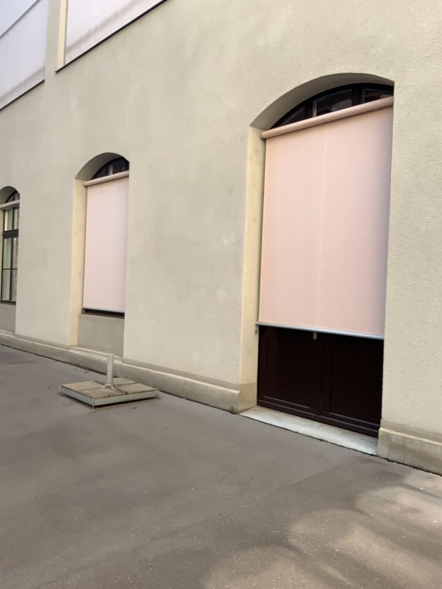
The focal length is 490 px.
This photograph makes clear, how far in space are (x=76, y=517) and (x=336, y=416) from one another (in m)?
2.76

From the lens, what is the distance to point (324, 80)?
4.68 metres

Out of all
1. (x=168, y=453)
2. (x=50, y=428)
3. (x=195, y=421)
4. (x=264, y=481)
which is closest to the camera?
(x=264, y=481)

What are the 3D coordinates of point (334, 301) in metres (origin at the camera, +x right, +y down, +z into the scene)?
(1.09, 0.08, 4.81)

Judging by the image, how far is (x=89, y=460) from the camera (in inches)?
149

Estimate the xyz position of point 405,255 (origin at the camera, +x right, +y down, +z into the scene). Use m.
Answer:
(1.49, -0.30, 4.02)

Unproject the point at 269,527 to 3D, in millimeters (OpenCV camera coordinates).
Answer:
(272, 1346, 2842)

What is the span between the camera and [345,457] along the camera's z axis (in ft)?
13.3

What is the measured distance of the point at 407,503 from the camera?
3.21 metres

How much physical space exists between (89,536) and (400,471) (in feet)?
7.74

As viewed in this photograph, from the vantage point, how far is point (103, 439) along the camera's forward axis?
4.25 metres

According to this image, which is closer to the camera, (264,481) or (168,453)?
(264,481)

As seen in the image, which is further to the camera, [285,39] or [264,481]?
[285,39]

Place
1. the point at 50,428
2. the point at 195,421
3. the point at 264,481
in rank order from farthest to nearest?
the point at 195,421
the point at 50,428
the point at 264,481

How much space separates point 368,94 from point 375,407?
2.99 m

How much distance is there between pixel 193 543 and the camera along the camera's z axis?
8.73 feet

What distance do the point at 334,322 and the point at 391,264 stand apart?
0.90m

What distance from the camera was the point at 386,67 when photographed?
165 inches

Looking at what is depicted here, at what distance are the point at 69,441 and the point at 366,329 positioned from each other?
2.78m

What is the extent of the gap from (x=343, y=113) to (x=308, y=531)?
3.71 meters

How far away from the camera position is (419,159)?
3963 millimetres

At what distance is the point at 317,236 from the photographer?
4.95 meters
